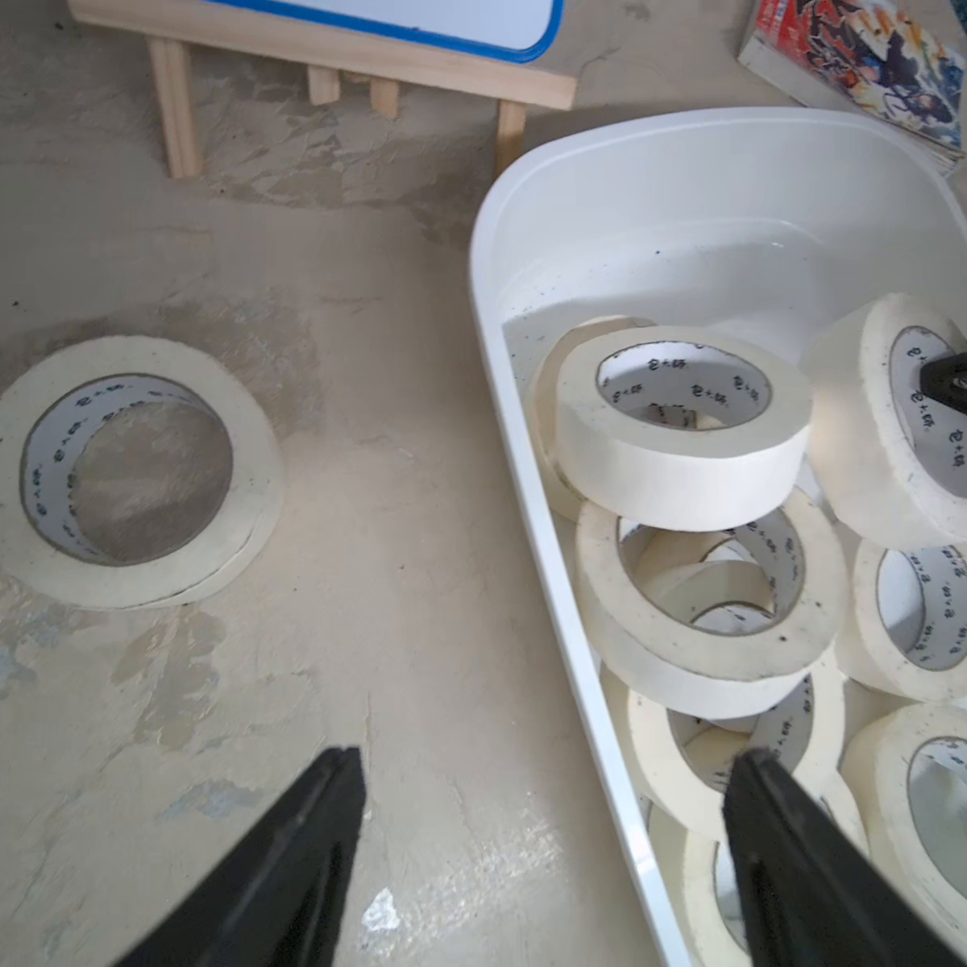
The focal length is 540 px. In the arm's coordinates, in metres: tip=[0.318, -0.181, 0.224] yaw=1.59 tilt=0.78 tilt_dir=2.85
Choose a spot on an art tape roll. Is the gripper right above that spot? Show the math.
Art tape roll: at (110, 374)
Going straight down, the gripper lands at: (440, 675)
Offset right in the image ≈ -0.152 m
Offset up in the image ≈ 0.123 m
Image right, in the arm's axes = (cos(yaw), sin(yaw)) = (cos(1.59), sin(1.59)) = (-0.019, 1.000)
Image up, in the arm's axes = (-sin(yaw), cos(yaw)) = (-1.000, -0.019)
Move = offset right × image right + offset up × image up = -0.152 × (-0.019, 1.000) + 0.123 × (-1.000, -0.019) = (-0.120, -0.154) m
New position = tip + move = (0.318, -0.181) + (-0.120, -0.154) = (0.198, -0.335) m
Length of the move = √((-0.120)² + (-0.154)²) = 0.195 m
Lined up (within 0.02 m)? 0.195 ≥ 0.02, so no
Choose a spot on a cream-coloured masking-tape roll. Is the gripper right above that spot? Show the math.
Cream-coloured masking-tape roll: at (680, 478)
Going straight down, the gripper lands at: (440, 675)
Offset right in the image ≈ 0.078 m
Offset up in the image ≈ 0.076 m
Image right, in the arm's axes = (cos(yaw), sin(yaw)) = (cos(1.59), sin(1.59)) = (-0.019, 1.000)
Image up, in the arm's axes = (-sin(yaw), cos(yaw)) = (-1.000, -0.019)
Move = offset right × image right + offset up × image up = 0.078 × (-0.019, 1.000) + 0.076 × (-1.000, -0.019) = (-0.077, 0.077) m
New position = tip + move = (0.318, -0.181) + (-0.077, 0.077) = (0.241, -0.104) m
Length of the move = √((-0.077)² + 0.077²) = 0.109 m
Lined up (within 0.02 m)? 0.109 ≥ 0.02, so no
